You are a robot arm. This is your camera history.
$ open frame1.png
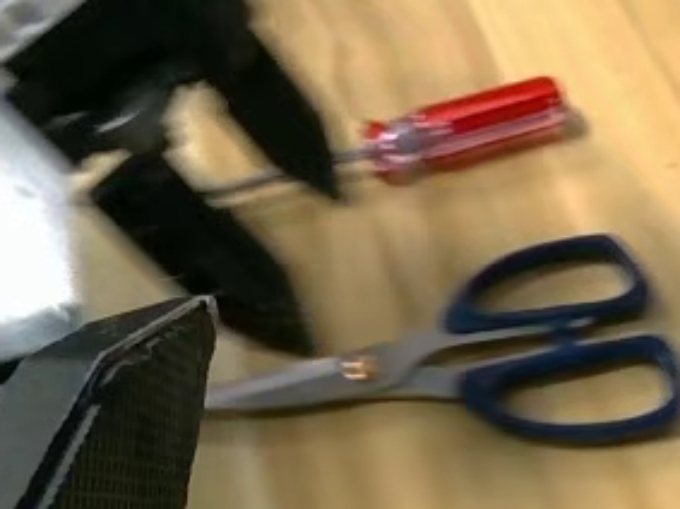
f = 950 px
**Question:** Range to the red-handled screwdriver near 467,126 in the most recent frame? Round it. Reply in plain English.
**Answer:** From the look of it, the red-handled screwdriver near 467,126 in the most recent frame is 37 cm from the camera.

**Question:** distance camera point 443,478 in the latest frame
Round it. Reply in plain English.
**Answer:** The z-distance from the camera to point 443,478 in the latest frame is 30 cm.

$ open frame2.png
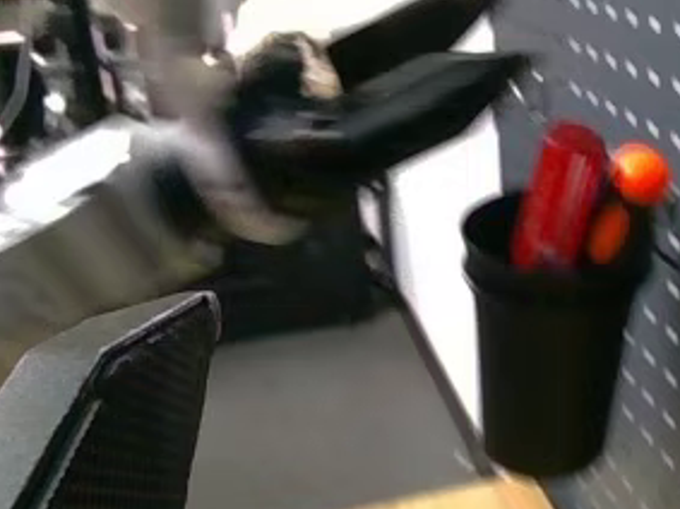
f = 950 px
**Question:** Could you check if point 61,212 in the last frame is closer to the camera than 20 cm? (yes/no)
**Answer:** no

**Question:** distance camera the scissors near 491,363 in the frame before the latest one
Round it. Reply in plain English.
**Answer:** Seen from the camera, the scissors near 491,363 in the frame before the latest one lies at a depth of 32 cm.

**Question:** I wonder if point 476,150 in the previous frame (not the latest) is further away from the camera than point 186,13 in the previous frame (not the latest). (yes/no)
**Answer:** yes

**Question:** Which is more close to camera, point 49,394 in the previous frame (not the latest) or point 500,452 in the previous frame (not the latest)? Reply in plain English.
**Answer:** Weighing point 49,394 in the previous frame (not the latest) against point 500,452 in the previous frame (not the latest) for camera distance, the nearer is point 49,394 in the previous frame (not the latest).

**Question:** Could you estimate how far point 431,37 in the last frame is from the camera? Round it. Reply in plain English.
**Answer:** The range from the camera to point 431,37 in the last frame is 37 cm.

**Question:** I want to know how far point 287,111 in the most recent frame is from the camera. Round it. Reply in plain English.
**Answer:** Seen from the camera, point 287,111 in the most recent frame lies at a depth of 35 cm.

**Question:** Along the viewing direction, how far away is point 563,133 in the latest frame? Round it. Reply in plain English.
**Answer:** Relative to the camera, point 563,133 in the latest frame sits at a depth of 36 cm.

